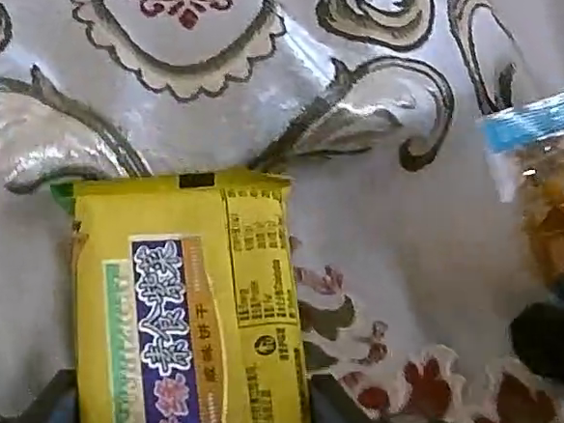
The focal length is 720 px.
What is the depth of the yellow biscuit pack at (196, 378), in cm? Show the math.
Actual size ≈ 4.6 cm
Edge pixels: (78, 384), (303, 374)
Apparent size = √((303 − 78)² + (384 − 374)²) = 225 px
Distance from the camera = focal length × actual size ÷ apparent size = 720 × 4.6 ÷ 225 = 14.7 cm
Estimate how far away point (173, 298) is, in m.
0.151
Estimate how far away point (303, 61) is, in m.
0.196
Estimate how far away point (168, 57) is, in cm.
19.1
